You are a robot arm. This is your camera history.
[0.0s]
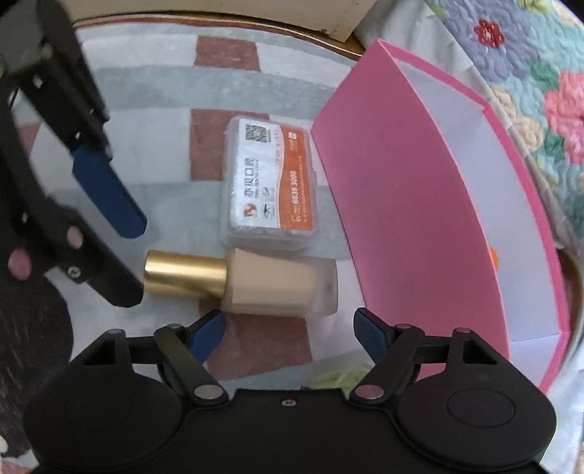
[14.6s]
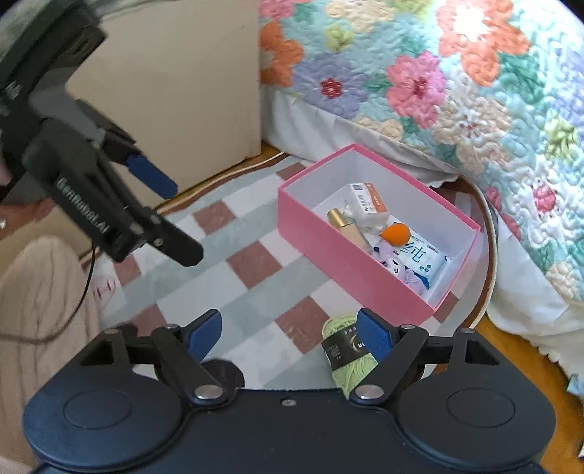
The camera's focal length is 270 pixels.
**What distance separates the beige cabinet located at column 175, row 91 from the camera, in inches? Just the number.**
14.1

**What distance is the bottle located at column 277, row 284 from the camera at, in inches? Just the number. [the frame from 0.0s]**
5.7

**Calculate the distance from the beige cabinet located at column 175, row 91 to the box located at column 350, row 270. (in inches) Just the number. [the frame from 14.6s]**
15.5

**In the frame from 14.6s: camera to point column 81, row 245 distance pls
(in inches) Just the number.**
16.1

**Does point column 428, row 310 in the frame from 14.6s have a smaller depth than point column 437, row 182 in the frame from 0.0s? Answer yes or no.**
no

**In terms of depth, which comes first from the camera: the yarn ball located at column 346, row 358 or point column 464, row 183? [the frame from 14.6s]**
yarn ball located at column 346, row 358

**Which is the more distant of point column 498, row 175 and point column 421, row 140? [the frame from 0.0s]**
point column 498, row 175

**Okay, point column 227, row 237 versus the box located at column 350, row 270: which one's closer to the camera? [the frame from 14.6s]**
box located at column 350, row 270

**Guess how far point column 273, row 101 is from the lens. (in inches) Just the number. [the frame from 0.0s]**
8.7

